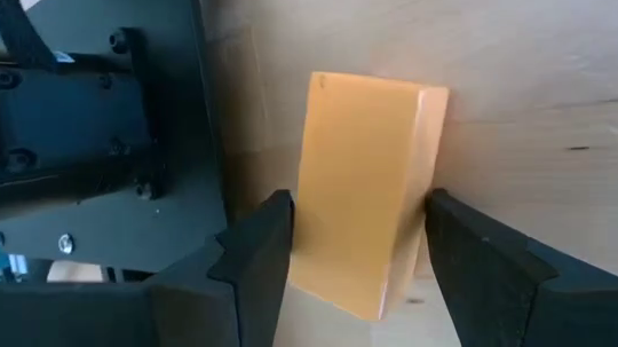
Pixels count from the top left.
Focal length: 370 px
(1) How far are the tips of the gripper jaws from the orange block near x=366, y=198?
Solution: Around 11mm to the orange block near x=366, y=198.
